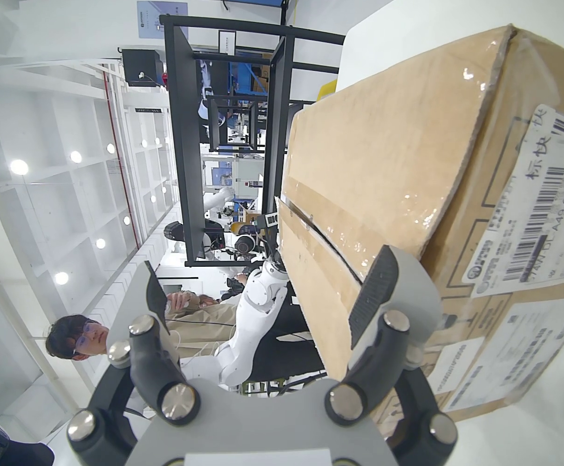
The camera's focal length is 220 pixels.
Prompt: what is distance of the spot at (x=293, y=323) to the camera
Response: 3.3 ft

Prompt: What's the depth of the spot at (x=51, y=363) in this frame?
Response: 8.4 ft

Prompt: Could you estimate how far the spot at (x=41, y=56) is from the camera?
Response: 8.9 ft

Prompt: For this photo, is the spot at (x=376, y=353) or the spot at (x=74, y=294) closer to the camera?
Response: the spot at (x=376, y=353)

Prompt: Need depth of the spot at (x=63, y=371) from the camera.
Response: 8.5 ft

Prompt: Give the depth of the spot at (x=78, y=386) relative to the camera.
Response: 8.9 ft

